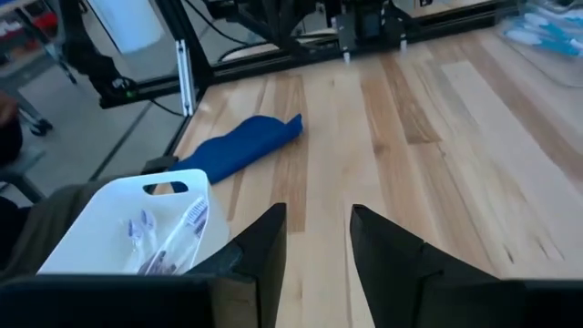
| farther one between pixel <44, 136> and pixel <311, 259> | pixel <44, 136> |
| which farther pixel <228, 290> vs pixel <287, 190> | pixel <287, 190> |
| camera-to-pixel <66, 125> distance (cm) | 290 |
| distance between pixel <311, 259> and pixel <44, 136> (cm) | 351 |
| pixel <66, 125>–pixel <228, 290> distance (cm) | 365 |
| closer to camera (pixel <450, 141> vs pixel <509, 220>) | pixel <509, 220> |
